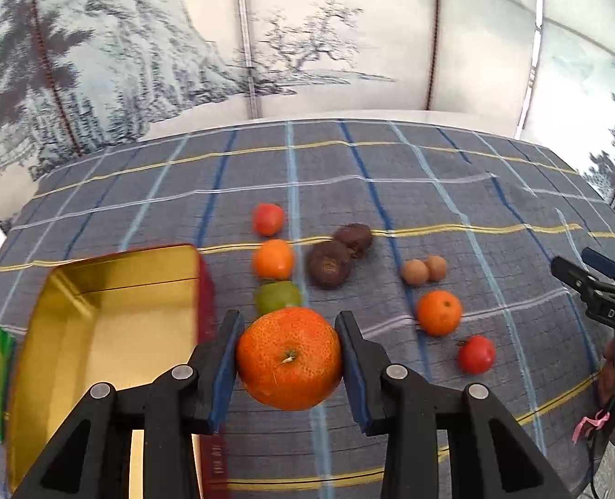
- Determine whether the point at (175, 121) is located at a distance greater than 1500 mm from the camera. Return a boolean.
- False
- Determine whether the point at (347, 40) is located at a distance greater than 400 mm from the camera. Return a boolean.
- True
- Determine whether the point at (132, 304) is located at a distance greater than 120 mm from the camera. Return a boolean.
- True
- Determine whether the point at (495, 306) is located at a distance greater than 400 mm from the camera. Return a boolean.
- False
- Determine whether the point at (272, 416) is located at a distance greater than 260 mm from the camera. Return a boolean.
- False
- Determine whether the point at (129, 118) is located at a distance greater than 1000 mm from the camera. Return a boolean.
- False
